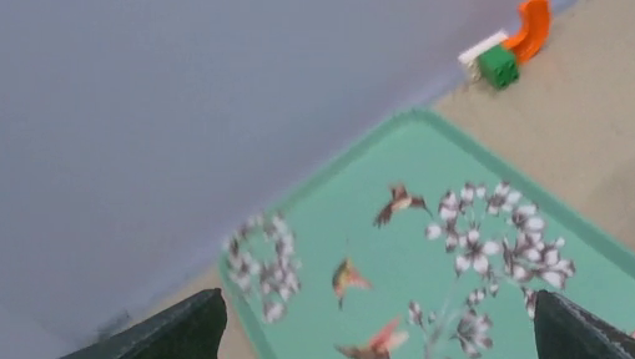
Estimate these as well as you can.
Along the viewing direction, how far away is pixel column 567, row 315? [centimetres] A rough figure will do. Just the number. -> 11
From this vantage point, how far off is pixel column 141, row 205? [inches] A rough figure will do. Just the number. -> 25
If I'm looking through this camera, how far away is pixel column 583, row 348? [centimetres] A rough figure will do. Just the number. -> 10
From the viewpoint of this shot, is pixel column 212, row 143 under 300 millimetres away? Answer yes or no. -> no
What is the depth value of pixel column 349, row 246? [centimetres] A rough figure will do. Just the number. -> 56
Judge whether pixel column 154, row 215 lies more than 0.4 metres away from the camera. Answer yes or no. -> yes
